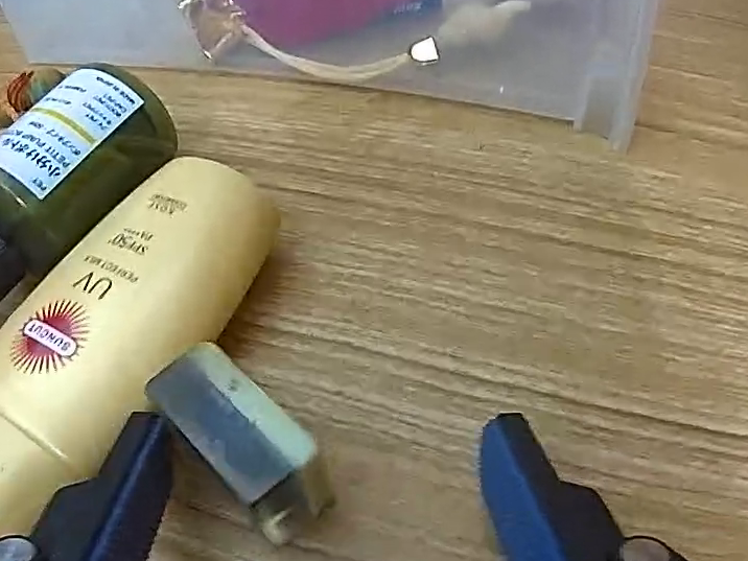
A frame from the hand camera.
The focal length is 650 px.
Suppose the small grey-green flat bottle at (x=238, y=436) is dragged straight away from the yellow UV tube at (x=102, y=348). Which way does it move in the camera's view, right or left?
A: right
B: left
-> A
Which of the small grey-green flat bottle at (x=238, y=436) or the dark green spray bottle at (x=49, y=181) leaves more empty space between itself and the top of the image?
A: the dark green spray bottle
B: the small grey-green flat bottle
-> B
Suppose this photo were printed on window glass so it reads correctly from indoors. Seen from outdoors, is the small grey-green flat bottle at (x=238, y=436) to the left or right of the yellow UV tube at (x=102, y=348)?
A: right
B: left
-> B
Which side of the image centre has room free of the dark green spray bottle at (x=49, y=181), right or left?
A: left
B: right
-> B
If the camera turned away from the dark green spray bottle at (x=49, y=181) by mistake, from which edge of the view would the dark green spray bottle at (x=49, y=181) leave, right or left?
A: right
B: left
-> B
